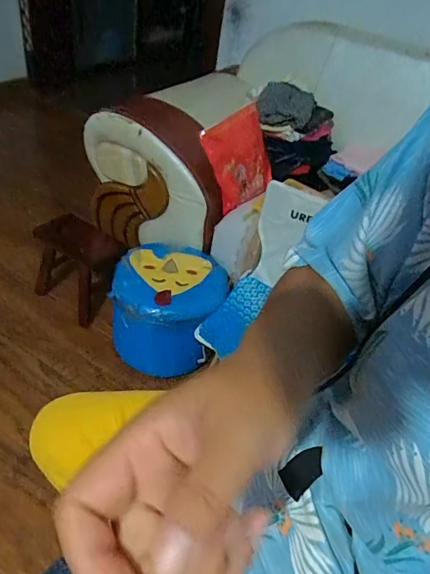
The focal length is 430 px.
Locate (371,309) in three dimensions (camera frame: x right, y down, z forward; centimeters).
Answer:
(12.4, 1.8, 34.2)

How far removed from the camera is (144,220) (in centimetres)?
133.1

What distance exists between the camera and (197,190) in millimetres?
1242

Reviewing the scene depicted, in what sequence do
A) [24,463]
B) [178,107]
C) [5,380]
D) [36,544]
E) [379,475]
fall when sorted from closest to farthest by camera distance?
[379,475] → [36,544] → [24,463] → [5,380] → [178,107]

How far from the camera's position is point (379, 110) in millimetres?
1419

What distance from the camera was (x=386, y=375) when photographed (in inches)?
11.05

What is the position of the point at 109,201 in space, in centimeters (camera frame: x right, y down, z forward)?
(-32.9, -26.5, 134.6)

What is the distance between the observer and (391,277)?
0.318 m

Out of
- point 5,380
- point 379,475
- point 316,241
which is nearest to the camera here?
point 379,475

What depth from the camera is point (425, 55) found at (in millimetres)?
1351

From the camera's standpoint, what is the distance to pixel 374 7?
144.1cm

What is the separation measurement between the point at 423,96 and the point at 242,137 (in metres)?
0.649

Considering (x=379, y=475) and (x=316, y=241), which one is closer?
(x=379, y=475)

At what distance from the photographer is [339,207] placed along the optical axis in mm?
375

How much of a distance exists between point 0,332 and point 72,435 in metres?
0.881

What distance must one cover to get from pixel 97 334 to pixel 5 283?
45.7 cm

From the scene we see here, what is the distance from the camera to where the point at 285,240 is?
1070mm

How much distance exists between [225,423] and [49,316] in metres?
1.349

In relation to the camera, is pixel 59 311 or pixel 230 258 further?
pixel 59 311

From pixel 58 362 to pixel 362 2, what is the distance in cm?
153.2

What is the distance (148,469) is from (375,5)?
1720mm

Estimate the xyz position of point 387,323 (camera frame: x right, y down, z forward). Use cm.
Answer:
(12.1, 2.5, 30.3)

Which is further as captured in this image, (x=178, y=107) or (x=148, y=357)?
(x=178, y=107)
